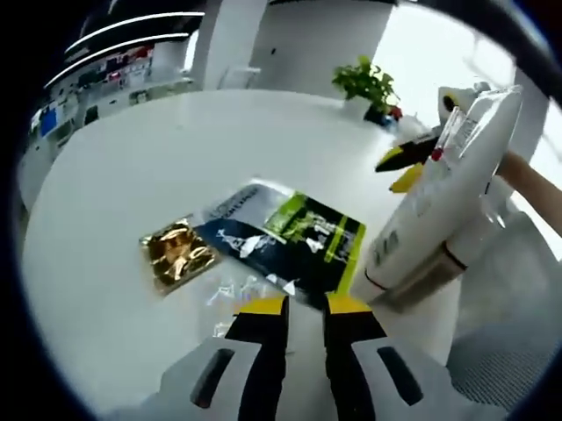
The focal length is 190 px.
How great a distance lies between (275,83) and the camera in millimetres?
2380

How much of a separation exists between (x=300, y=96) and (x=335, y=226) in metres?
1.14

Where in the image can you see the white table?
(114, 167)

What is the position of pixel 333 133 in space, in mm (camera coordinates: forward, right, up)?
(487, 98, 234)

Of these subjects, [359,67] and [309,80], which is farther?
[309,80]

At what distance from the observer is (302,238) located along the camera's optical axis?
0.597 ft

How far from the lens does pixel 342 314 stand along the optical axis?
8.1 centimetres

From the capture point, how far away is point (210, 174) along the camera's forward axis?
22.0cm

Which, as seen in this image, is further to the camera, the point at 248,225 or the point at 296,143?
the point at 296,143

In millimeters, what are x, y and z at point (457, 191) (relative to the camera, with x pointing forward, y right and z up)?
(64, 76, 12)

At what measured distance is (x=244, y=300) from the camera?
124 mm

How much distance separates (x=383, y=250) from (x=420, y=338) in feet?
0.37

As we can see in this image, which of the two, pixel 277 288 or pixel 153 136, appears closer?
pixel 277 288

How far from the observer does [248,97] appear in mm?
661

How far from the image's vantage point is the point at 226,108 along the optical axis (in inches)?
18.78

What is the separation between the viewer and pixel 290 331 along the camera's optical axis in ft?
0.37

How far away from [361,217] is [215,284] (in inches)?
7.29

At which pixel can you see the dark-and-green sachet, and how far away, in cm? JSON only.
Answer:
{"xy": [290, 236], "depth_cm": 18.0}

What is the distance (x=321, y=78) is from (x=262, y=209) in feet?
8.68
